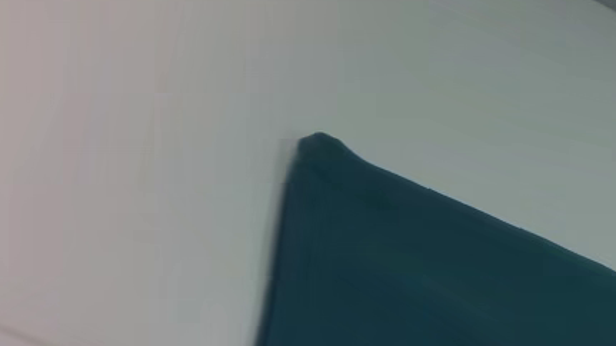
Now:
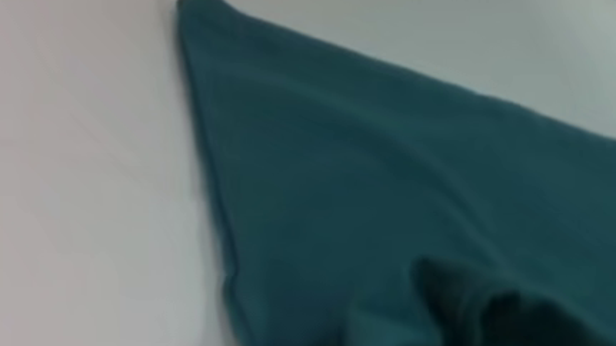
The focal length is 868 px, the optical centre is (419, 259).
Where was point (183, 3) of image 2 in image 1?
[302, 150]
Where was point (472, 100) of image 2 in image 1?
[610, 285]
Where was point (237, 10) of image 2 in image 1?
[362, 159]
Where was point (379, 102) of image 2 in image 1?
[493, 287]
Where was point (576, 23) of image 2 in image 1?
out of view
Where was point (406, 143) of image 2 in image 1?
out of view
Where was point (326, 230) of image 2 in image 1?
out of view
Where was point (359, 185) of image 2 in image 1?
out of view
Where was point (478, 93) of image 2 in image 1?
out of view
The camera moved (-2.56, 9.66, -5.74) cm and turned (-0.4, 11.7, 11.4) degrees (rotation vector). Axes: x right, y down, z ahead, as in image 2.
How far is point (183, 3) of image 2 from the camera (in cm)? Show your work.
In image 1: (302, 150)
Lens distortion: small
With the camera's turn undone = (302, 150) rotated by (0.4, -11.7, -11.4) degrees = (93, 183)
Parallax in y = 183 - 3 = 180 px
Pixels from centre = 183 - 259 = -76 px
Depth = (focal length * move down - pixels from centre * move ahead) / parallax = (868 * 9.66 - (-76) * (-5.74)) / 180 = (8384.88 - 436.24) / 180 = 7948.64 / 180 = 44.2 cm
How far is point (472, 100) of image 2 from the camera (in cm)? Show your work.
In image 1: (610, 285)
Lens distortion: small
With the camera's turn undone = (610, 285) rotated by (0.4, -11.7, -11.4) degrees = (432, 258)
Parallax in y = 258 - 100 = 158 px
Pixels from centre = 258 - 259 = -1 px
Depth = (focal length * move down - pixels from centre * move ahead) / parallax = (868 * 9.66 - (-1) * (-5.74)) / 158 = (8384.88 - 5.74) / 158 = 8379.14 / 158 = 53.0 cm
